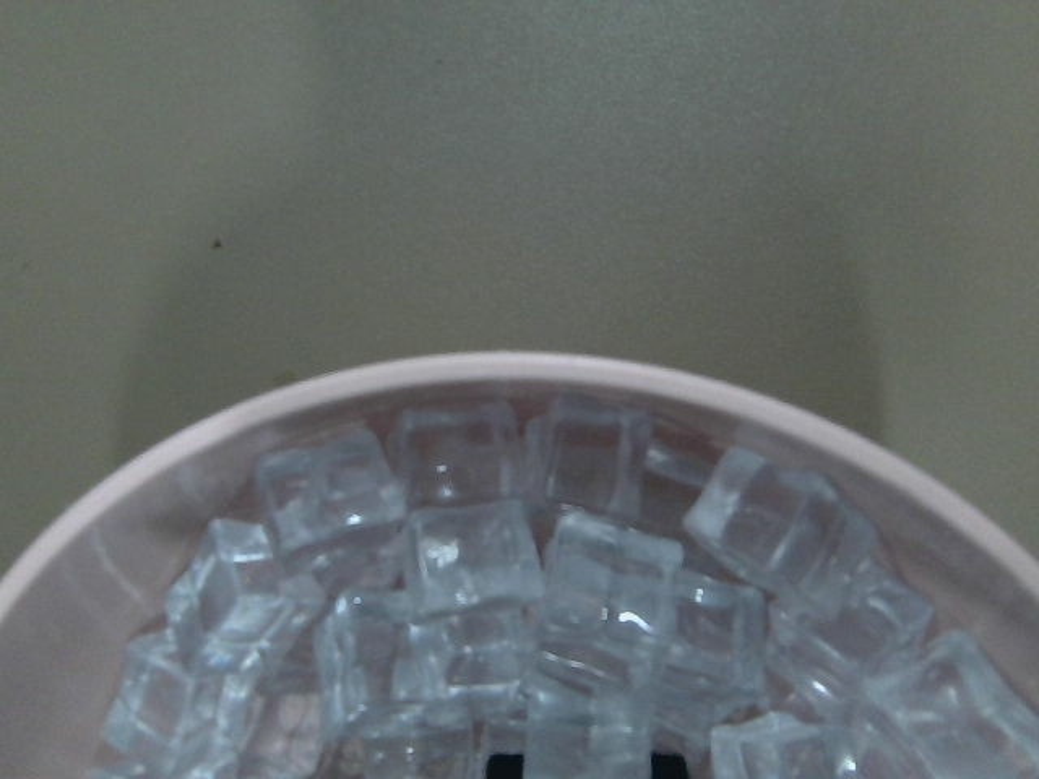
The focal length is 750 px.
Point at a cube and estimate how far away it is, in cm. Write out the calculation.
Pixel: (474, 552)
Endpoints: (405, 565), (534, 549)
Apparent size = √((534 − 405)² + (565 − 549)²) = 130 px
Actual size ≈ 2.6 cm
Depth = focal length × actual size ÷ apparent size = 750 × 2.6 ÷ 130 = 15.0 cm
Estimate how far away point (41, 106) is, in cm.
19.9
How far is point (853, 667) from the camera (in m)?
0.140
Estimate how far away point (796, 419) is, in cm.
11.1
